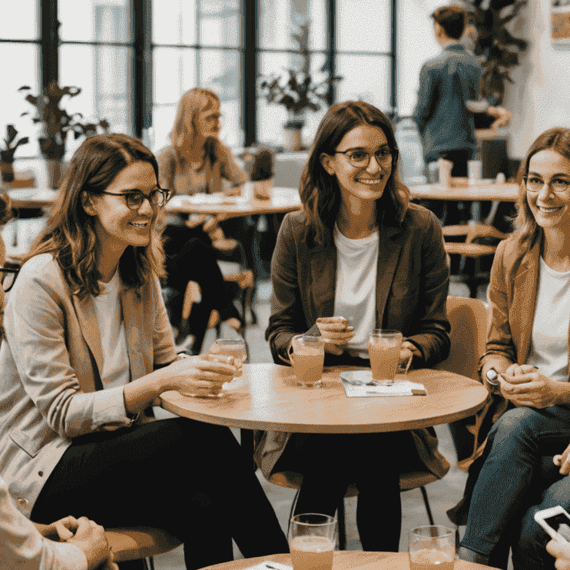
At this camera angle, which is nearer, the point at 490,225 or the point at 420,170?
the point at 490,225

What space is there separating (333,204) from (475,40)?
733 cm

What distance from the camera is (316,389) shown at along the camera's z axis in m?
2.90

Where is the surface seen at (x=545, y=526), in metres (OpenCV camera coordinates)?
(0.39, 0.36, 1.82)

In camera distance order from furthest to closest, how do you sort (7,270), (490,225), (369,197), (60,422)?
(490,225) → (369,197) → (60,422) → (7,270)

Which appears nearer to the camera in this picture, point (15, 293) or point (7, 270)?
point (7, 270)

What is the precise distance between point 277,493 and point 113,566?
7.91ft

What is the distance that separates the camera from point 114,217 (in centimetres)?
282

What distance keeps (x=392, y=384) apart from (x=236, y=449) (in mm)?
395

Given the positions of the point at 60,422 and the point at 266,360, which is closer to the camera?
the point at 60,422

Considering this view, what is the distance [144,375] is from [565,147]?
1.15 metres

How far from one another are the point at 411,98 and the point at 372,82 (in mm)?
375

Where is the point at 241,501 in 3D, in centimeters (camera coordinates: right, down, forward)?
(-10, 48, 276)

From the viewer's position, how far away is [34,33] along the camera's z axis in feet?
28.6

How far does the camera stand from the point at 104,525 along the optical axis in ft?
9.02

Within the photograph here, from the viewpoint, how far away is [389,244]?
129 inches

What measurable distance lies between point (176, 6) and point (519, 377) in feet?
24.1

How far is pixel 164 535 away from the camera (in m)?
2.75

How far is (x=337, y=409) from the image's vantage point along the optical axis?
2.68 m

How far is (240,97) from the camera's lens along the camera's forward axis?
10.1 meters

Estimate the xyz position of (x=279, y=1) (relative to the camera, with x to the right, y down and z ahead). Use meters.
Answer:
(-0.05, -2.40, 10.42)

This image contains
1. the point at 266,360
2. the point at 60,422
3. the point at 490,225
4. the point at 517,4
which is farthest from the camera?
the point at 517,4

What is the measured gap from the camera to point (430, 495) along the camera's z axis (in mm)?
4467
